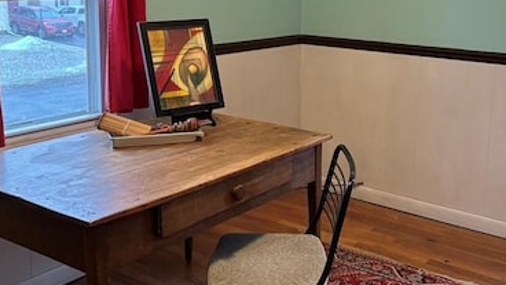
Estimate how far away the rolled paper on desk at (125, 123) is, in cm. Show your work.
Edges: (99, 117), (151, 133)
Physical span ~ 20.4 cm
Span in the image = sqrt((151 - 99)**2 + (133 - 117)**2) = 54 px
Focal length ~ 650 px
Distance = focal length * physical span / span in the image = 650 * 20.4 / 54 = 245.6 cm
